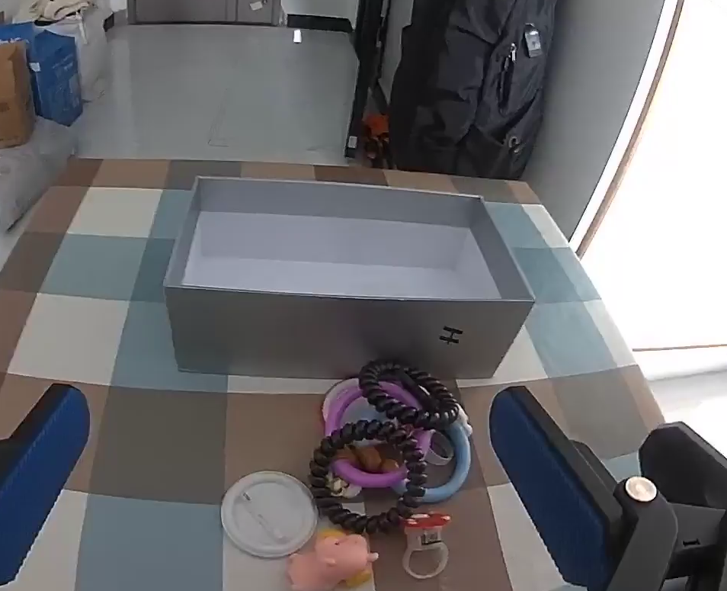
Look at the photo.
- Using depth, how far is point column 601, row 222 from point column 84, row 156?
- about 122.2 cm
- Roughly how far is point column 162, row 380 from point column 127, row 374 in the actual scene?
- about 2.0 cm
- How far from the camera would you say point column 162, row 380 is?
- about 22.9 cm
- Quick one: depth of point column 46, row 552?
- about 14.7 cm
- How do point column 81, row 338 and point column 601, row 222 compare, which is closer to the camera?
- point column 81, row 338
- Which sits further from the lens, point column 127, row 374 or point column 60, row 103?
- point column 60, row 103
- In three-dimensional space, how far apart are point column 81, row 338 and point column 46, row 552?
- about 12.7 cm
- Is point column 84, row 156 less than 60 cm from the camera? Reply YES or NO.
- NO
